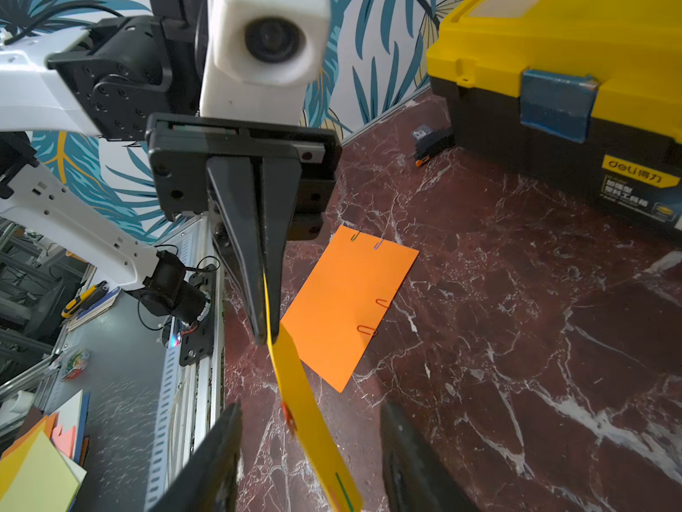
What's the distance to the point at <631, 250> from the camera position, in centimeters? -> 33.0
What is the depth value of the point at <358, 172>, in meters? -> 0.573
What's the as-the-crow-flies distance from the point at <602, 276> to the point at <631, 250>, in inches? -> 1.5
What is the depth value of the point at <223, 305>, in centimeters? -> 54.0
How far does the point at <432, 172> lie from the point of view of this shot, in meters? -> 0.495
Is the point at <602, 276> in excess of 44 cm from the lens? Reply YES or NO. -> NO
